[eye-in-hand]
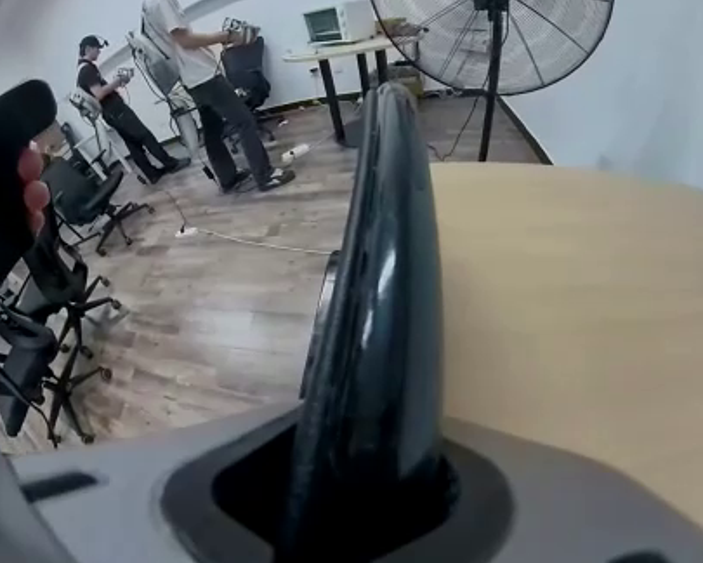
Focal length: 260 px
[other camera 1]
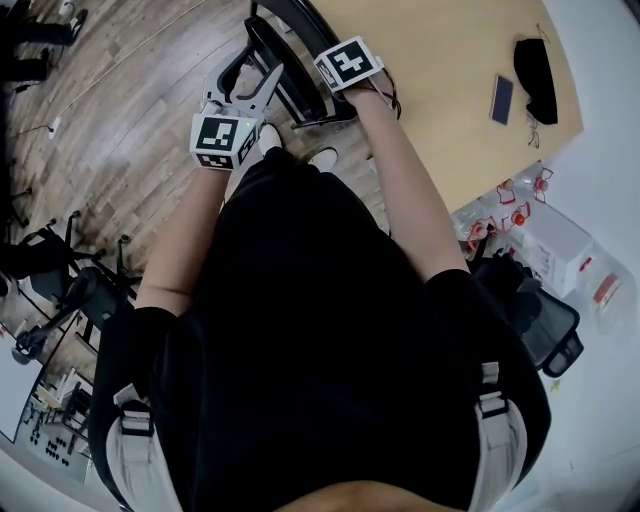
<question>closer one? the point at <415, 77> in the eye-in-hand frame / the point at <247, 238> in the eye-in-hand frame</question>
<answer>It's the point at <247, 238> in the eye-in-hand frame.</answer>
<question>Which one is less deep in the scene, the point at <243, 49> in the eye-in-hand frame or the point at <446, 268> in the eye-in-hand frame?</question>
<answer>It looks like the point at <446, 268> in the eye-in-hand frame is nearer.</answer>
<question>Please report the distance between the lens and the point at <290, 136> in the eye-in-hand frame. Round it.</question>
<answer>It's about 2.3m away.</answer>
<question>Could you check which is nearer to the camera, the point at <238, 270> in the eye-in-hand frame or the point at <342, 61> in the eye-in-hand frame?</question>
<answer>Pretty sure it's the point at <238, 270> in the eye-in-hand frame.</answer>
